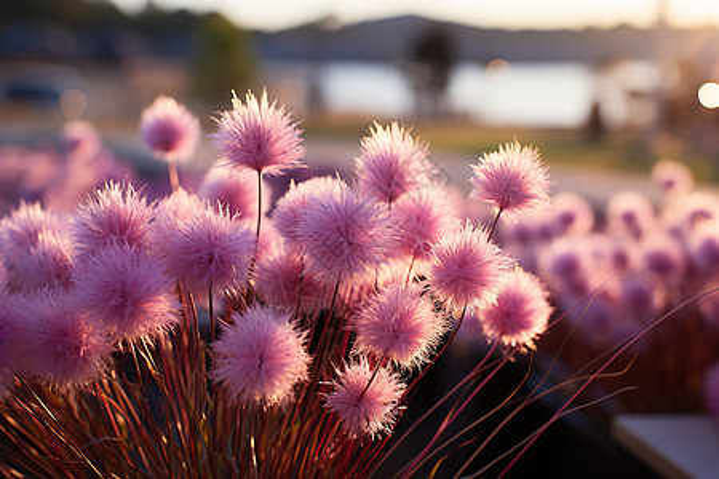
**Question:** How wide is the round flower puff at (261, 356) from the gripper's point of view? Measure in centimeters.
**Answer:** 3.5cm.

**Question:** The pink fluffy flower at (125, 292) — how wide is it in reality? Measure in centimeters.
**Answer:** 4.1cm.

